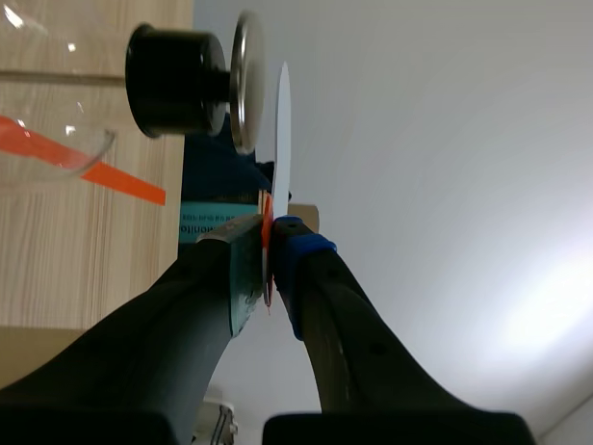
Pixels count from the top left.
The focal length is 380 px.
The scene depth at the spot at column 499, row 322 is 1496 millimetres.
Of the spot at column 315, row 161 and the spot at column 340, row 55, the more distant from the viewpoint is the spot at column 315, row 161.
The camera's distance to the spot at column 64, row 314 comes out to 280 millimetres.
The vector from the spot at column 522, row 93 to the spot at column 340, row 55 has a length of 479 millimetres.
